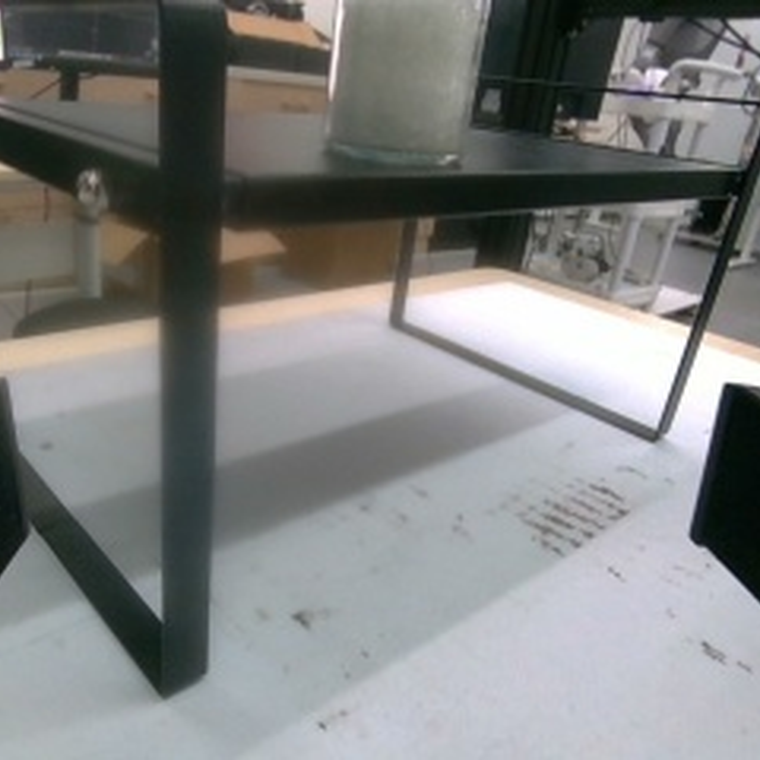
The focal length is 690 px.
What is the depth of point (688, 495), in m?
0.340
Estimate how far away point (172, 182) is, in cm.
13.8
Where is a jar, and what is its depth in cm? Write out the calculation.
Pixel: (406, 45)
Endpoints: (330, 75), (472, 84)
Size in pixels = √((472 − 330)² + (84 − 75)²) = 142 px
Actual size ≈ 4.4 cm
Distance from the camera = focal length × actual size / size in pixels = 690 × 4.4 / 142 = 21.4 cm
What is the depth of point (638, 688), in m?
0.223
